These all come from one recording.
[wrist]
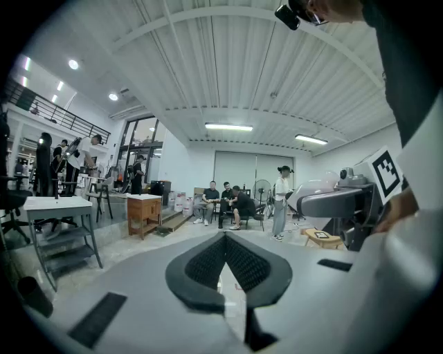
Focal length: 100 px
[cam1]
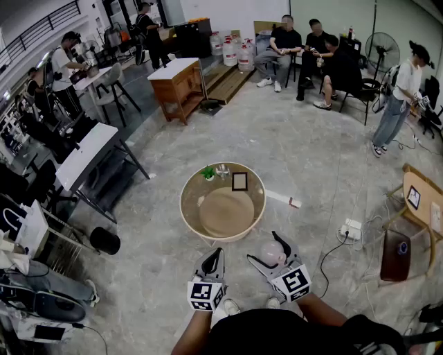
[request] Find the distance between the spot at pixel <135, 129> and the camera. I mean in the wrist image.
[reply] 4.90 m, roughly.
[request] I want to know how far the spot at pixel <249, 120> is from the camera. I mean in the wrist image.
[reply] About 2.49 m from the camera.
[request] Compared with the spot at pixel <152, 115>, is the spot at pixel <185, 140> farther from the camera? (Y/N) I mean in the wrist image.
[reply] N
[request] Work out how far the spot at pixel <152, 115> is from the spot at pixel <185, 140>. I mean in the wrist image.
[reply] 3.54 m or so.
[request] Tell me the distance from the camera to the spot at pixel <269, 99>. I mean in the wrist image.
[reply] Close to 1.74 m.
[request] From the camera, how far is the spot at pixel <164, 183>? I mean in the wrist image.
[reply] It's roughly 3.30 m from the lens.
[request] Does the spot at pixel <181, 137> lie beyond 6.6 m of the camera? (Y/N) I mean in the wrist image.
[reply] N
